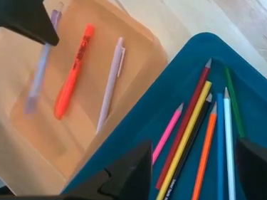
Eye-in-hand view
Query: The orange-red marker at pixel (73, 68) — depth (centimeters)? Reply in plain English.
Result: 33.8 centimetres from the camera.
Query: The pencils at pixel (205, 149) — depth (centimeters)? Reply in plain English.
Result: 25.6 centimetres from the camera.
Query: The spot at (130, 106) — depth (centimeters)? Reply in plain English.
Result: 30.6 centimetres from the camera.
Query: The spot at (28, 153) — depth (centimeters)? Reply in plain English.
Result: 38.1 centimetres from the camera.
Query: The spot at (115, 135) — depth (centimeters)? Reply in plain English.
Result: 25.7 centimetres from the camera.
